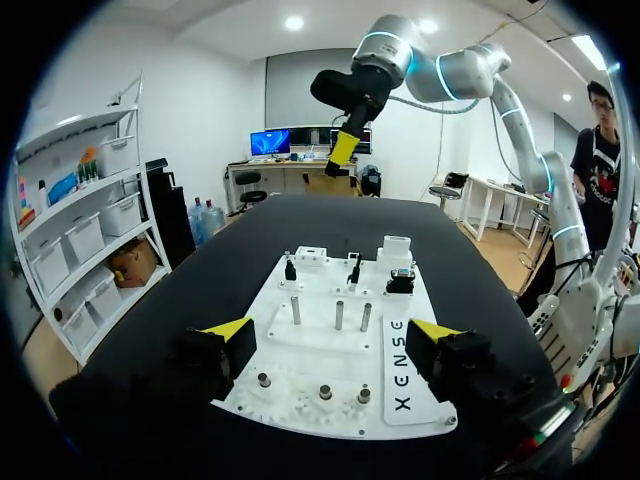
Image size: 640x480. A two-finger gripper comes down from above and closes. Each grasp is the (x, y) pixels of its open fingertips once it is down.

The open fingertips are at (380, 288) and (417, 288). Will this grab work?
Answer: Yes

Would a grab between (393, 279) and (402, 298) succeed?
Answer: Yes

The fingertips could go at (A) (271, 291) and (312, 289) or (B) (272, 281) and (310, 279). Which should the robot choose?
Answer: B

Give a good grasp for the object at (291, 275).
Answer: [[275, 285], [306, 274]]

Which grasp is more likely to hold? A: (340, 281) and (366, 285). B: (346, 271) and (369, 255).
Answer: A

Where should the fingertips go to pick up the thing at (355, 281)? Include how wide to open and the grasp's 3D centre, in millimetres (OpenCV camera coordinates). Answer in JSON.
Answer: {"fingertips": [[343, 289], [367, 267]], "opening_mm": 73, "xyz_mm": [41, 51, 317]}

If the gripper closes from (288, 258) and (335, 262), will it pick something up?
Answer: Yes

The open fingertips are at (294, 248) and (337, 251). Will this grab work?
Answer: No

